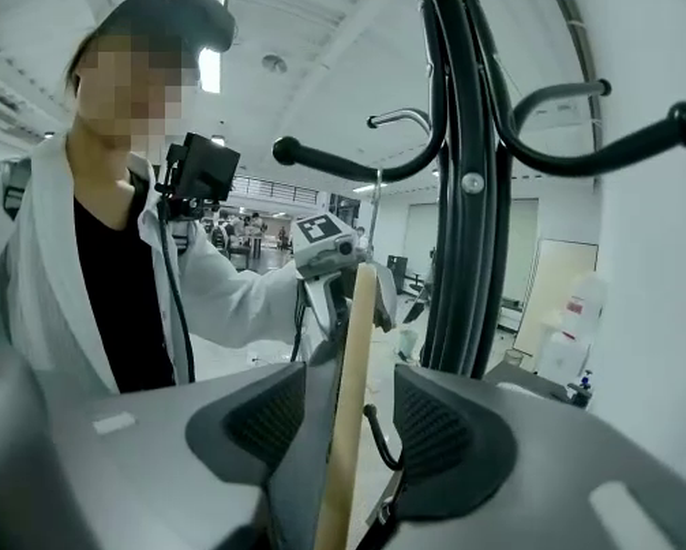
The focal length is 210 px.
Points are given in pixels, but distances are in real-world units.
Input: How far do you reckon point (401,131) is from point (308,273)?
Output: It comes to 300.3 centimeters.
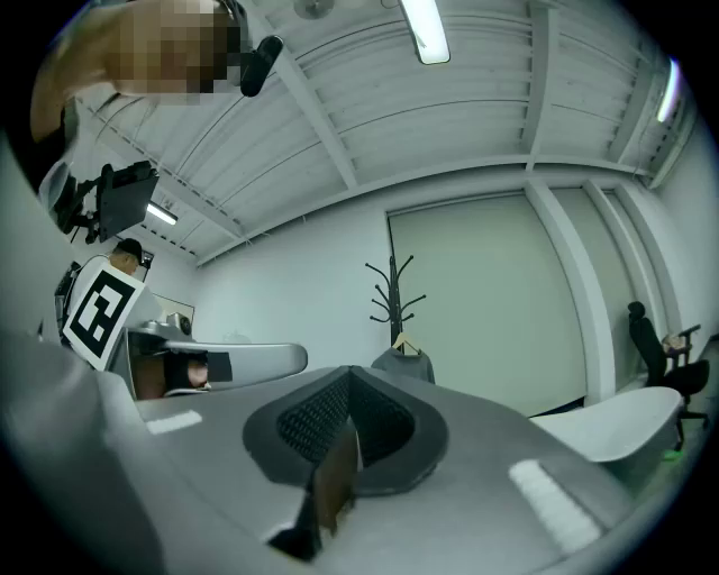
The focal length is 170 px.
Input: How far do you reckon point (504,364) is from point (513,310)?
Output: It comes to 42.8 centimeters.
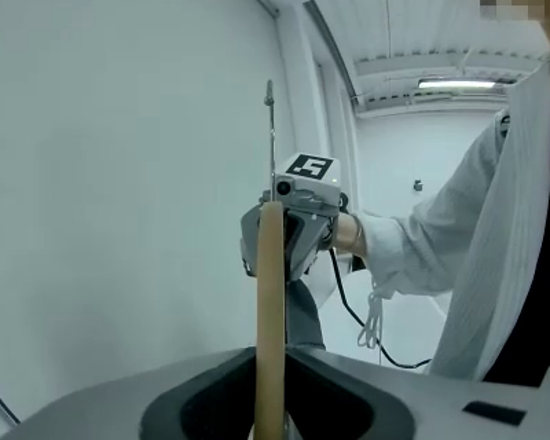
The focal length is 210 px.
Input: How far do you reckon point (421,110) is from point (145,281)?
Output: It comes to 507.5 centimeters.
